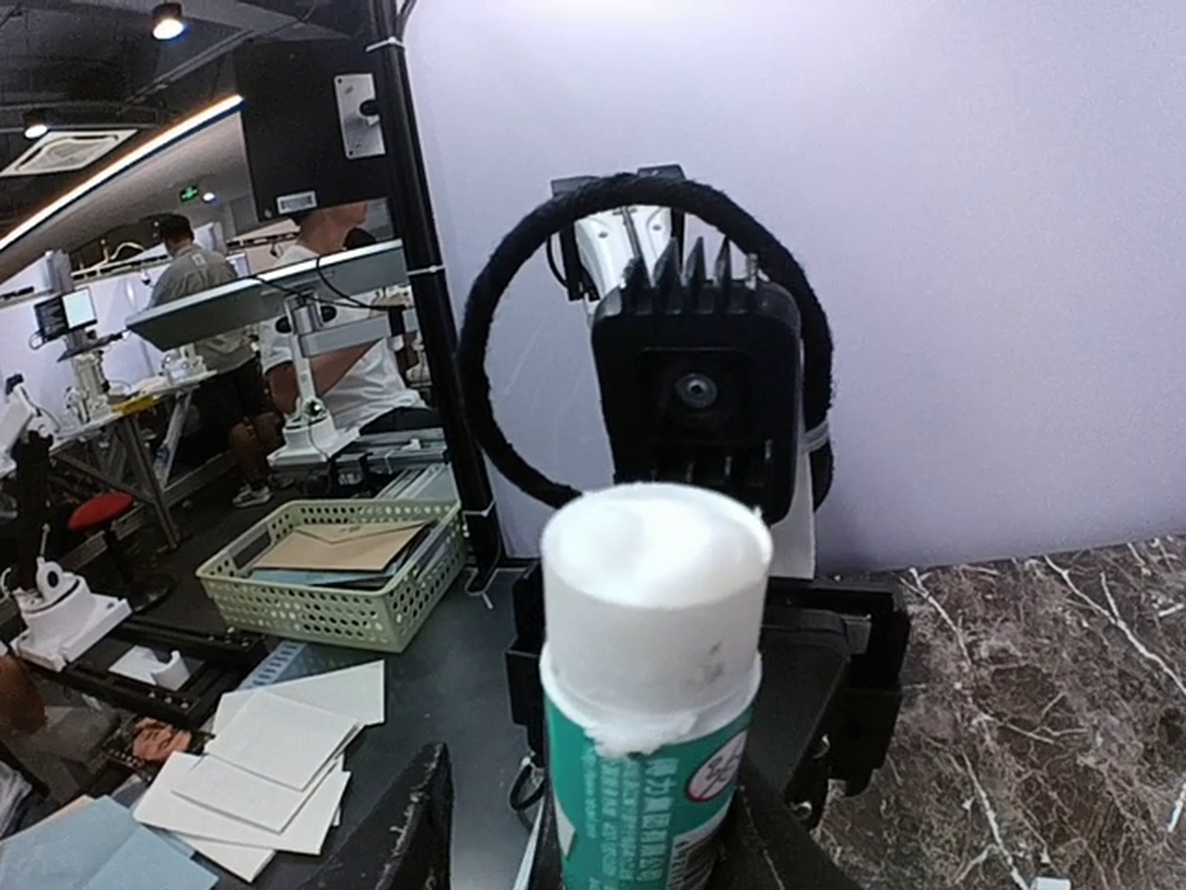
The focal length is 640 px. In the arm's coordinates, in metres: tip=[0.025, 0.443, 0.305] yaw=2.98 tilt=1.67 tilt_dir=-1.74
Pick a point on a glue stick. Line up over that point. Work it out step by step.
Glue stick: pixel (656, 566)
Spot straight below the gripper: below the picture
Gap right in the picture ≈ 0.013 m
Gap up in the picture ≈ -0.024 m, ignoring height (the point only appears above the landing spot because of the viewpoint)
Picture right, in the arm's axes = (cos(yaw), sin(yaw)) = (cos(2.98), sin(2.98)) = (-0.987, 0.161)
Picture up, in the arm's axes = (-sin(yaw), cos(yaw)) = (-0.161, -0.987)
Move = gap right · picture right + gap up · picture up = 0.013 · (-0.987, 0.161) + (-0.024) · (-0.161, -0.987) = (-0.009, 0.026) m
New position = tip + move = (0.025, 0.443) + (-0.009, 0.026) = (0.016, 0.469) m
Distance to move = √((-0.009)² + 0.026²) = 0.028 m
Already lined up (within 0.02 m)? 0.028 ≥ 0.02, so no
